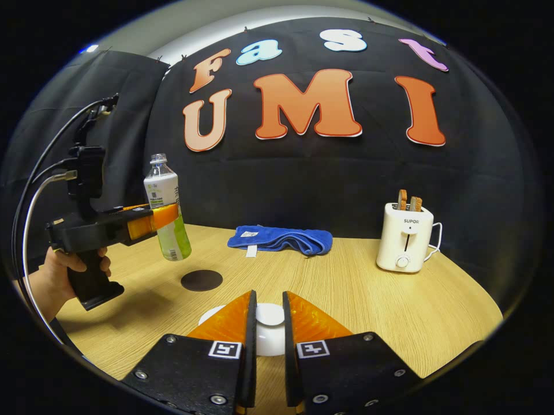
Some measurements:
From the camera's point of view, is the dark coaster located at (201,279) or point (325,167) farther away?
point (325,167)
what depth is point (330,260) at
about 18.2 inches
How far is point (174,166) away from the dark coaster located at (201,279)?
about 28.6 inches
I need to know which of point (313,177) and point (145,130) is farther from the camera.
point (145,130)
